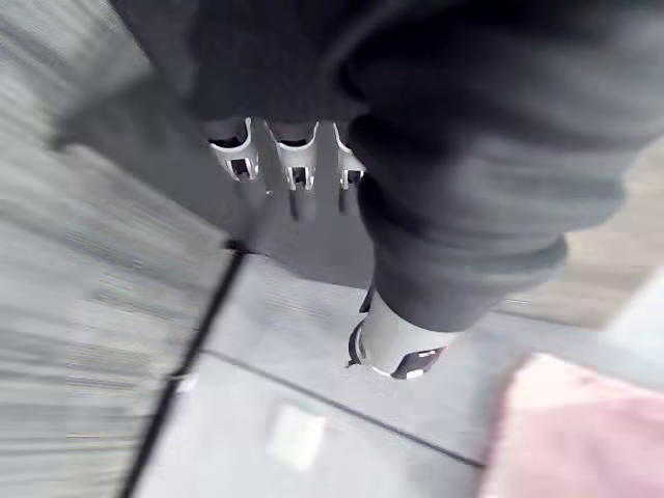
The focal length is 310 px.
Measured from the camera, is the point at x=433, y=209 farther than the point at x=488, y=417? Return a boolean. Answer: False
camera to the point at x=307, y=87 distance pls
Tell me briefly. Answer: About 0.063 m.
Check if the point at x=551, y=111 is closer to camera than the point at x=607, y=319. Return a boolean. Answer: True
distance from camera to the point at x=551, y=396? Tell me briefly. Answer: Close to 0.420 m.
